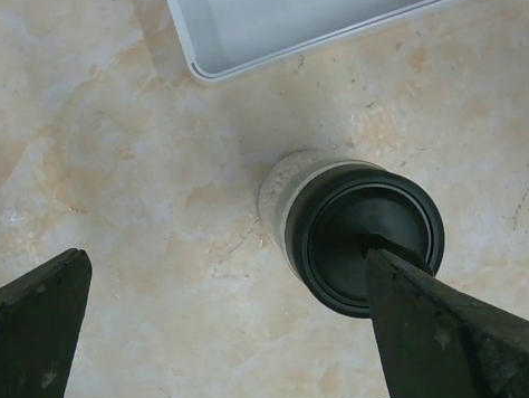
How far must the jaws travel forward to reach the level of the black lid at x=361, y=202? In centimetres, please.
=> 4 cm
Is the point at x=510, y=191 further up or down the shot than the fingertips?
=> up
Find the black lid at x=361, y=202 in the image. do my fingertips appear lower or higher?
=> lower
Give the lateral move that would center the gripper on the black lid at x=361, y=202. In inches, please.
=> right: 2 in
